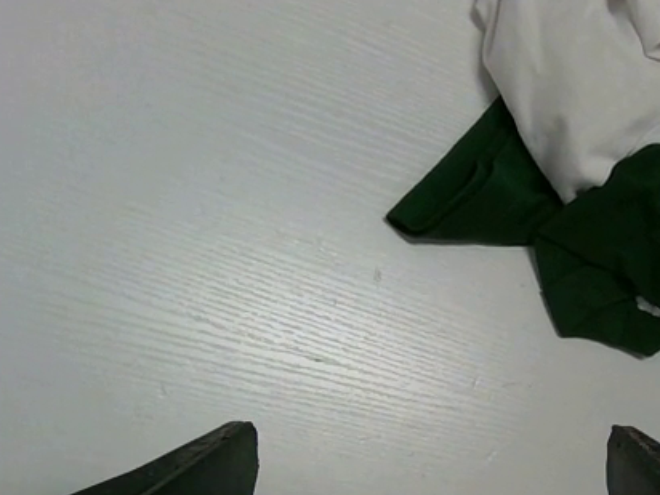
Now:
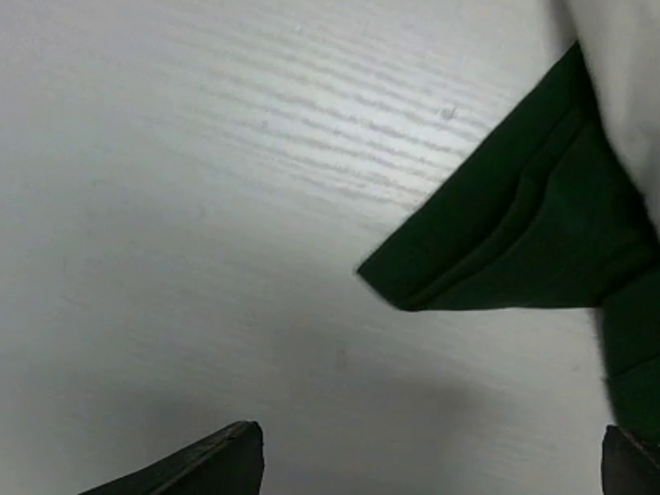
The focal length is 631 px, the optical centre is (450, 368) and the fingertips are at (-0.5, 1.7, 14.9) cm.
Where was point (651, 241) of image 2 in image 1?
[554, 198]
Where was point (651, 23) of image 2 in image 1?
[538, 76]
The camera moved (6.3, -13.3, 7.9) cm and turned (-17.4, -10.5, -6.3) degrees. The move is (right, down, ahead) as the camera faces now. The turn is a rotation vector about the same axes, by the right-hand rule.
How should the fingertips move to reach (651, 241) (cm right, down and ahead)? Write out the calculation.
Match in image 1: (554, 198)
Lens distortion: small
Corrected for the turn = (554, 198) rotated by (17.4, 10.5, 6.3) degrees = (738, -28)
Disparity in y = -28 − 241 = -269 px
Pixels from centre = -28 − 368 = -396 px
Depth = (focal length × move down − pixels from centre × move ahead) ÷ disparity = (631 × (-13.3) − (-396) × 7.9) ÷ (-269) = (-8392.3 − (-3128.4)) ÷ (-269) = -5263.9 ÷ (-269) = 19.6 cm
Right of the camera = (x − centre x) × depth ÷ focal length = (651 − 450) × 19.6 ÷ 631 = 6.2 cm
Down from the camera = (y − centre y) × depth ÷ focal length = (241 − 368) × 19.6 ÷ 631 = -3.9 cm
From the fingertips = (right, down, depth) − fingertips = (6.2, -3.9, 19.6) − (-0.5, 1.7, 14.9) = (6.7, -5.6, 4.7) cm
Between the fingers? no
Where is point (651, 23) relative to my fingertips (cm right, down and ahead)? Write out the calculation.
Match in image 1: (538, 76)
Lens distortion: small
Corrected for the turn = (538, 76) rotated by (17.4, 10.5, 6.3) degrees = (751, -209)
Disparity in y = -209 − 23 = -232 px
Pixels from centre = -209 − 368 = -577 px
Depth = (focal length × move down − pixels from centre × move ahead) ÷ disparity = (631 × (-13.3) − (-577) × 7.9) ÷ (-232) = (-8392.3 − (-4558.3)) ÷ (-232) = -3834 ÷ (-232) = 16.5 cm
Right of the camera = (x − centre x) × depth ÷ focal length = (651 − 450) × 16.5 ÷ 631 = 5.3 cm
Down from the camera = (y − centre y) × depth ÷ focal length = (23 − 368) × 16.5 ÷ 631 = -9.0 cm
From the fingertips = (right, down, depth) − fingertips = (5.3, -9.0, 16.5) − (-0.5, 1.7, 14.9) = (5.8, -10.7, 1.6) cm
Between the fingers? no
